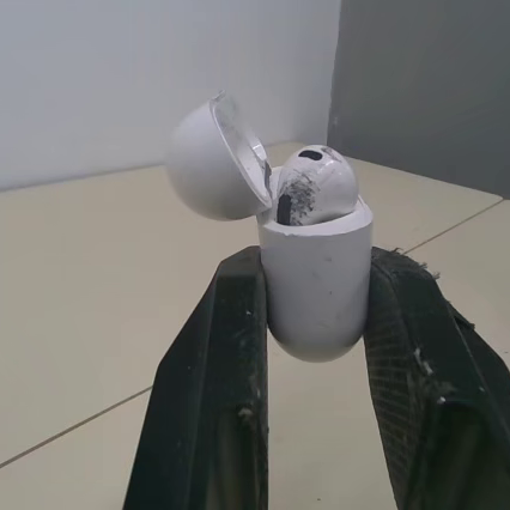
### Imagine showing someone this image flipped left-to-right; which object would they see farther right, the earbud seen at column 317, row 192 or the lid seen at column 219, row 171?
the lid

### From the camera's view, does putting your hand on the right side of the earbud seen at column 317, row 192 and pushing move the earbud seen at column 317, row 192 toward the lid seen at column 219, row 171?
yes

